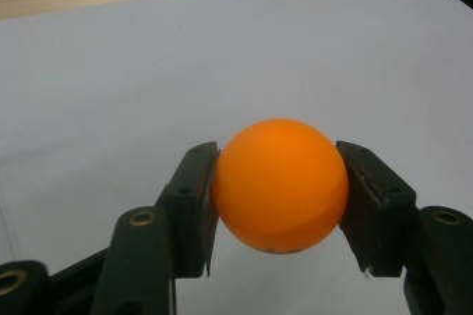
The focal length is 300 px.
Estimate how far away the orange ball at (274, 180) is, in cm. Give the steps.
True size ≈ 3.4 cm
Edge pixels: (232, 138), (328, 233)
Size in pixels = √((328 − 232)² + (233 − 138)²) = 135 px
Depth = focal length × true size ÷ size in pixels = 300 × 3.4 ÷ 135 = 7.6 cm
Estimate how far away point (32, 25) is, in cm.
23.4
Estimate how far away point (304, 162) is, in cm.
7.0
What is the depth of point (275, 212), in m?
0.07
